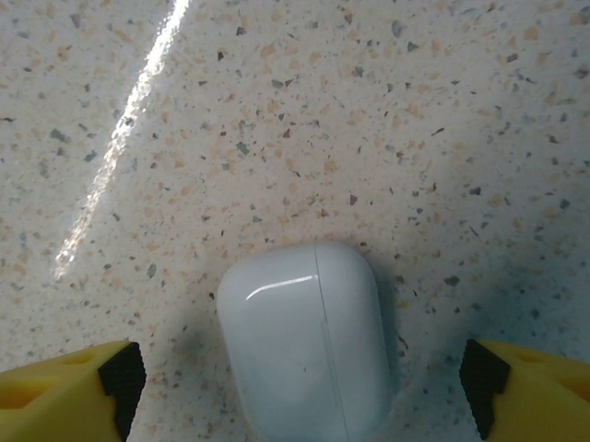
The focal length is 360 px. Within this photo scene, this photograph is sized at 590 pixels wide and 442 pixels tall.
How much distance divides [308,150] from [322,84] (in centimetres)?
1.8

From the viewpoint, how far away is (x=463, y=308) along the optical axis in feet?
0.368

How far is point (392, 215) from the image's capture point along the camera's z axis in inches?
4.20

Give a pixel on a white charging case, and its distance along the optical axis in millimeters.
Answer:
[300, 342], 94 millimeters

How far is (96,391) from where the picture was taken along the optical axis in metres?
0.073

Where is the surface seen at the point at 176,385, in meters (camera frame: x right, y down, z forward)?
(-0.040, 0.054, 0.120)

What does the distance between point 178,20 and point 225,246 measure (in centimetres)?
6.4

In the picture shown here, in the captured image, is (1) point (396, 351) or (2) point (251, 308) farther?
(1) point (396, 351)

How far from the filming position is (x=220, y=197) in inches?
4.21

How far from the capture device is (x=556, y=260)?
10.8cm

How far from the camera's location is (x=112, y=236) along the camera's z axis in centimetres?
11.0

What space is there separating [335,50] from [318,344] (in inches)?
3.11

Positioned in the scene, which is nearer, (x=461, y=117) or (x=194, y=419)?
(x=461, y=117)

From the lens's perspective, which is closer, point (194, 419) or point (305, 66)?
point (305, 66)

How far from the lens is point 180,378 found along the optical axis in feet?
0.393

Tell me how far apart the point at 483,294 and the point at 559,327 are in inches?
1.07

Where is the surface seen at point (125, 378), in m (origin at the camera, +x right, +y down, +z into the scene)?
(-0.040, 0.036, 0.085)

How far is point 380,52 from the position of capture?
0.321ft
